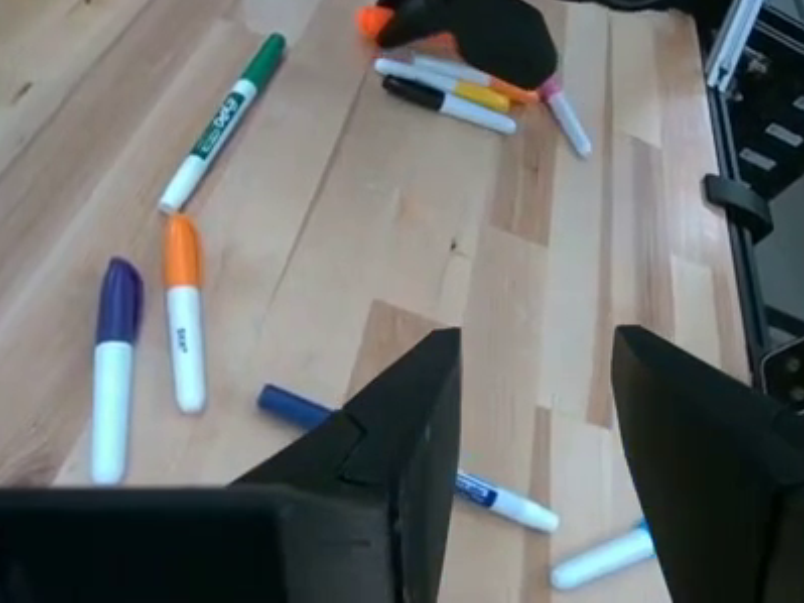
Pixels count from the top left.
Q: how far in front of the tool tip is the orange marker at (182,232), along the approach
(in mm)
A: Roughly 167 mm
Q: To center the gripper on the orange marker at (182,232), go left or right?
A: Left
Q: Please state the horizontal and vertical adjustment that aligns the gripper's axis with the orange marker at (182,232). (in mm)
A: 140 mm left and 35 mm down
